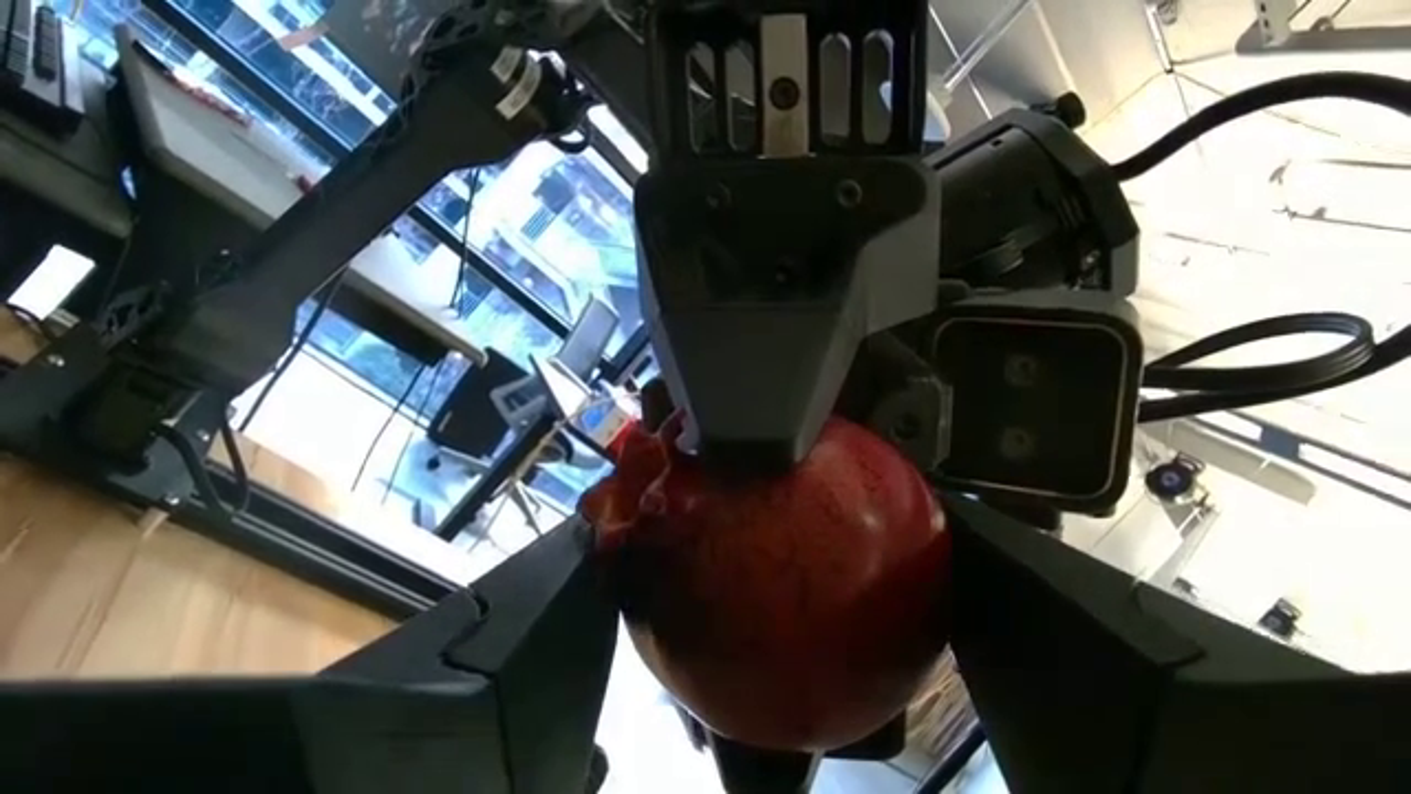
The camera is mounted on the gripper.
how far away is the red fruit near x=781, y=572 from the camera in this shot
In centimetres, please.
Around 8 centimetres.
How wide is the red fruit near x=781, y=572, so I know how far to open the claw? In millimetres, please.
That'd be about 42 millimetres.
